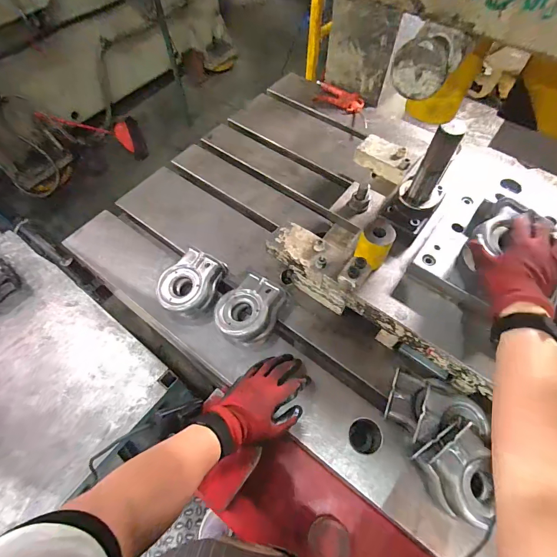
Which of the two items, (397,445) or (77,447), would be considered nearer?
(397,445)

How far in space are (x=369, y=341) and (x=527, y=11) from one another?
48.5 centimetres

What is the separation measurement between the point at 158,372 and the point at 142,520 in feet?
2.193

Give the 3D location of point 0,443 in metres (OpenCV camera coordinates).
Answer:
(-0.699, 0.415, 0.845)

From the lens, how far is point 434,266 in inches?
21.19

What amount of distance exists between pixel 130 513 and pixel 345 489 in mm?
371

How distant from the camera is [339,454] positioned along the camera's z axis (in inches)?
20.55

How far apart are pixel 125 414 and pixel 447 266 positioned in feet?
2.756

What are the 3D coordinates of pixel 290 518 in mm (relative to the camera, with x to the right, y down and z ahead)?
(19, 376, 526)

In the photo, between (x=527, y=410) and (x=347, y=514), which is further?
(x=347, y=514)

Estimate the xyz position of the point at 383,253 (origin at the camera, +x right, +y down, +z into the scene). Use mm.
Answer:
(157, -38, 504)

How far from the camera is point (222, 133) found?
0.881 m

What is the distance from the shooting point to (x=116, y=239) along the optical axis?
2.306 feet

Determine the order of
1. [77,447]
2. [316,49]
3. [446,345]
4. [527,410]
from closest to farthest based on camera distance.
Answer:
[527,410]
[446,345]
[77,447]
[316,49]

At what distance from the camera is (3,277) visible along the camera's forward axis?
1.031m

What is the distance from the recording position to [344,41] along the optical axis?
86.8cm

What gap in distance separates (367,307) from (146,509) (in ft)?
1.274

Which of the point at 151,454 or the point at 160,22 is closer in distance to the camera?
the point at 151,454

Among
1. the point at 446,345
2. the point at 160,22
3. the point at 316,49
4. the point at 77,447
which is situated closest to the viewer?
the point at 446,345

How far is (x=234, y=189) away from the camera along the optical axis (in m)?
0.788

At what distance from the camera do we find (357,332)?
606mm

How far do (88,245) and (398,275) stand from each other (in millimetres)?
611

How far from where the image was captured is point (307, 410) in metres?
0.553
